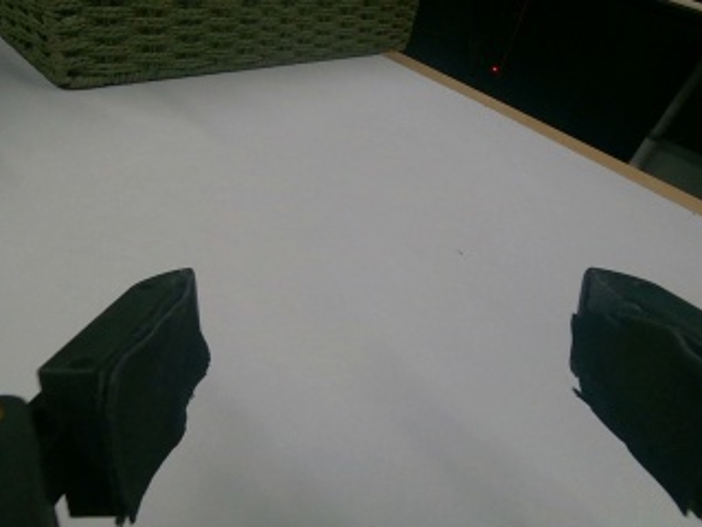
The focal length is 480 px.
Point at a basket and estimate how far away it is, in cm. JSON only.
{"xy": [97, 42], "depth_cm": 30.8}
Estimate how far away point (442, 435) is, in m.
0.171
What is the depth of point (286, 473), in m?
0.150
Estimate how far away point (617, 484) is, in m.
0.170
